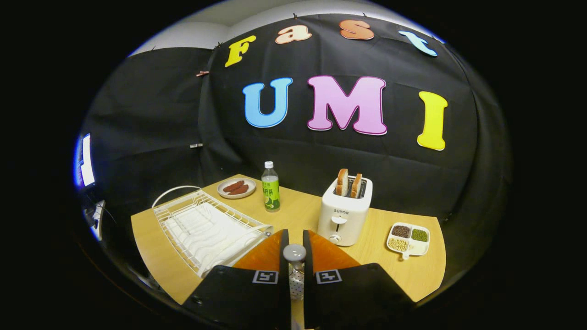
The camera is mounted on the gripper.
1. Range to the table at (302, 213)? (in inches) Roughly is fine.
21 inches
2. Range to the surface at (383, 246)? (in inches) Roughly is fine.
13 inches
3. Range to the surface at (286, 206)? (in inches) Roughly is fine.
23 inches
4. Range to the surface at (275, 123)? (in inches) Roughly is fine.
27 inches
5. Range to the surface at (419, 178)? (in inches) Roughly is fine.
20 inches
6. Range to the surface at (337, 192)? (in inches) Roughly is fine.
15 inches
